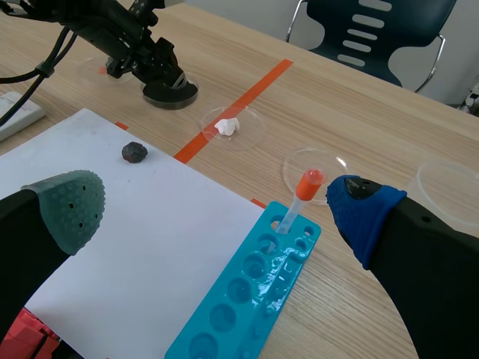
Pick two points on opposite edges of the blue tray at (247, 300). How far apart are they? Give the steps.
Real size: about 5.1 cm
Edge pixels: (218, 276), (277, 316)
Size in pixels = sqrt((277 - 218)^2 + (316 - 276)^2) = 71 px
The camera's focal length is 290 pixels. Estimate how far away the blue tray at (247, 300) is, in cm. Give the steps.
Depth = focal length * real size / size in pixels = 290 * 5.1 / 71 = 20.8 cm
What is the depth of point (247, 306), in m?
0.20
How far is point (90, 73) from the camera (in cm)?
46.6
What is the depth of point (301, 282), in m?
0.29
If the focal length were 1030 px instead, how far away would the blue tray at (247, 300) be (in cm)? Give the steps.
Depth = focal length * real size / size in pixels = 1030 * 5.1 / 71 = 74.0 cm
